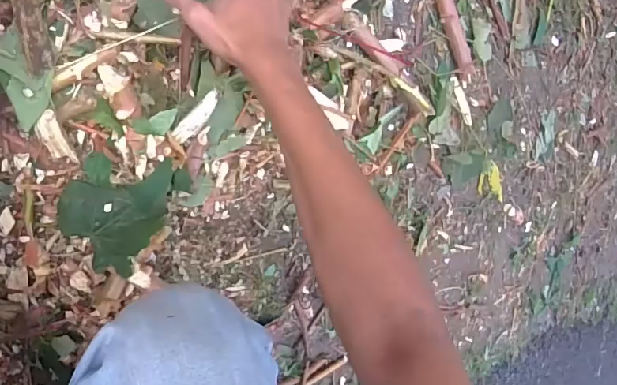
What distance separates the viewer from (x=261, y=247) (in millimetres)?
615

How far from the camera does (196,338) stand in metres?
0.274

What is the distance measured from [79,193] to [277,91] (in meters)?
0.226

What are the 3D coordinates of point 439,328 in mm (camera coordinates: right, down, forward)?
(93, 88, 312)

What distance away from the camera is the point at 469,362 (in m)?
0.923

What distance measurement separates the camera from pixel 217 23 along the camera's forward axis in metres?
0.397

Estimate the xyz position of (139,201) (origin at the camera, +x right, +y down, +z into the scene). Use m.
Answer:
(-0.173, 0.010, 0.480)

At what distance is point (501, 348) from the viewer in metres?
0.968

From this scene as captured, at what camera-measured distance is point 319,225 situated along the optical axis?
1.190 feet

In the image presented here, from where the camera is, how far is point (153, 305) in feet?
0.941

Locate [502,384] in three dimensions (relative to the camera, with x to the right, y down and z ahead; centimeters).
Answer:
(48.0, 42.3, 100.4)

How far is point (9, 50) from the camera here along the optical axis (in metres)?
0.369

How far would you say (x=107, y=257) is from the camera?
1.501ft

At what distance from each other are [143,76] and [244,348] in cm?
30.6
